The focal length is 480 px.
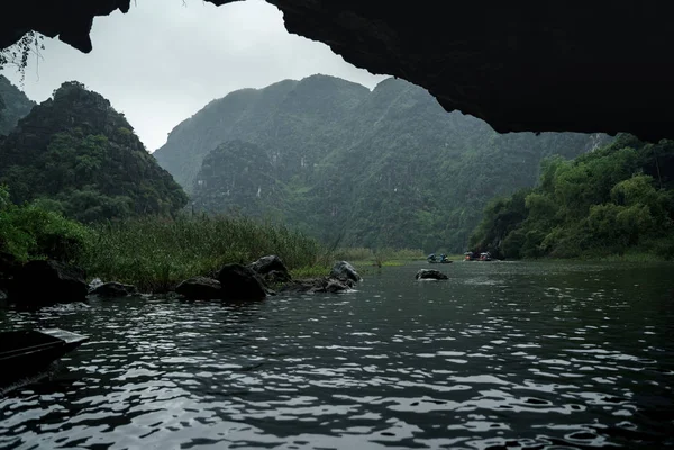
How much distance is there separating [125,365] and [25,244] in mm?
13553

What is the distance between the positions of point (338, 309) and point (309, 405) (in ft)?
29.2

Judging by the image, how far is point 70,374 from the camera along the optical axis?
7.00 meters

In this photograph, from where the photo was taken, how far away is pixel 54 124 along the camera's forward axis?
6912 centimetres

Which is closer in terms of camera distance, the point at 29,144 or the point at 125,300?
the point at 125,300

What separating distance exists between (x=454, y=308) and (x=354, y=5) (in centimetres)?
1055

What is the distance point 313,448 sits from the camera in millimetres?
4301

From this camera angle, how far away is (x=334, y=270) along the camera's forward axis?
26469 millimetres

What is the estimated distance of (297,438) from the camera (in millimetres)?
4555

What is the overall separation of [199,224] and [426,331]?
16025 millimetres

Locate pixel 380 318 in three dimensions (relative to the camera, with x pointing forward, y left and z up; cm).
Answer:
(1263, -114, -247)

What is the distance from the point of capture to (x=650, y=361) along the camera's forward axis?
7320 millimetres

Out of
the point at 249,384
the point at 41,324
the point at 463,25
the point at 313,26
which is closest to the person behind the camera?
the point at 249,384

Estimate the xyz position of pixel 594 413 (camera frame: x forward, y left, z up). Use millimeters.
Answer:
(5098, -2739, -1999)

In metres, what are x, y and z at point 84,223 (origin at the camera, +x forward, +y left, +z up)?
(53.19, 27.95, 0.19)

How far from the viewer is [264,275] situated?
21906mm

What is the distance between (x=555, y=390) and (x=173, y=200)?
73.6 meters

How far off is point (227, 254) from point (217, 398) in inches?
631

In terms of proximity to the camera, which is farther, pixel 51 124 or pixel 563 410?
pixel 51 124

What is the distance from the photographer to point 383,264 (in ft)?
198

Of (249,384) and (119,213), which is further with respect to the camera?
(119,213)

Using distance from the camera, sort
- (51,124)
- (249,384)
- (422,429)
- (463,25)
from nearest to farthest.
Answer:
(422,429), (249,384), (463,25), (51,124)

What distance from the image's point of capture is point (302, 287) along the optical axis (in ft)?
67.0
